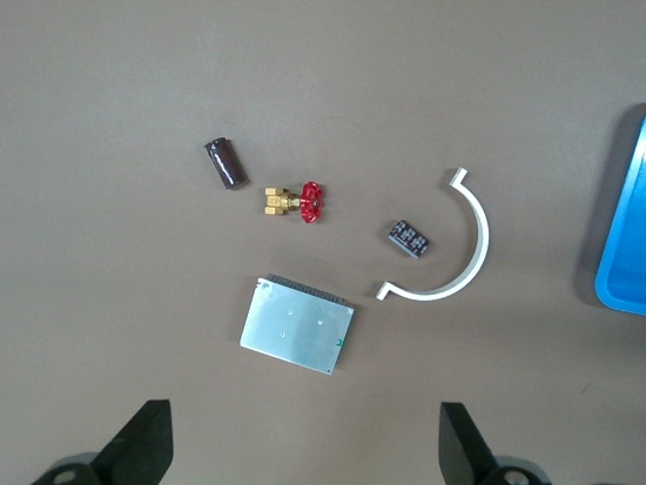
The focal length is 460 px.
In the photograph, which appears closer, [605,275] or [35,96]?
[605,275]

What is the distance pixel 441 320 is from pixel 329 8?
0.427m

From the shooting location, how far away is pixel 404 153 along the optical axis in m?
0.588

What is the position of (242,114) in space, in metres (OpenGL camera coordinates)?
(-0.104, 0.166, -0.597)

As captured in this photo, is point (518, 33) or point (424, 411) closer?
point (518, 33)

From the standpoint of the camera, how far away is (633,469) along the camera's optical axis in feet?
2.057

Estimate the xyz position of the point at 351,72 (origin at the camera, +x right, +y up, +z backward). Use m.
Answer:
(0.037, 0.214, -0.578)

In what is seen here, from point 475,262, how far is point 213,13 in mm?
459

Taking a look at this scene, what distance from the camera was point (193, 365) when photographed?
2.151 ft

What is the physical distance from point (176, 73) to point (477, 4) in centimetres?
38.6

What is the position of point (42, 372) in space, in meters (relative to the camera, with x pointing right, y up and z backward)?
(-0.416, -0.194, -0.675)

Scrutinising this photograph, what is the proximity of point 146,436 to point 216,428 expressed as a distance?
590 mm

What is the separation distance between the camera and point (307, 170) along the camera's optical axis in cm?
60.2

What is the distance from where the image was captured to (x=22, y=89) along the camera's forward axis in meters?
0.614

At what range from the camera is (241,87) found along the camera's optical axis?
592 millimetres

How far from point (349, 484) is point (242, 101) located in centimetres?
56.6

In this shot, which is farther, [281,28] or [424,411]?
[424,411]

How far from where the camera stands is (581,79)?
1.828 ft

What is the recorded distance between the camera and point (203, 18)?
1.911 ft

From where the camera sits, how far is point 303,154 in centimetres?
59.9

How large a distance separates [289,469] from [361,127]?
503 millimetres
